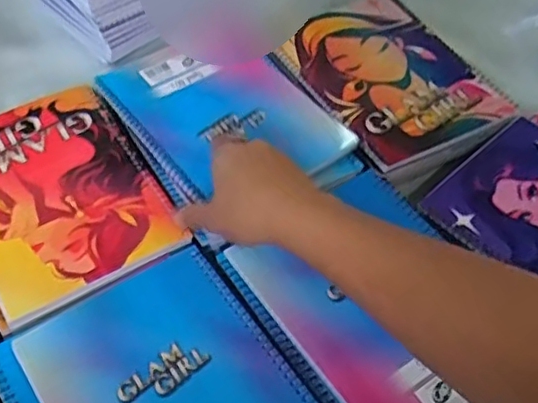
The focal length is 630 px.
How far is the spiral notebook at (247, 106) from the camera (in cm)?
55.5
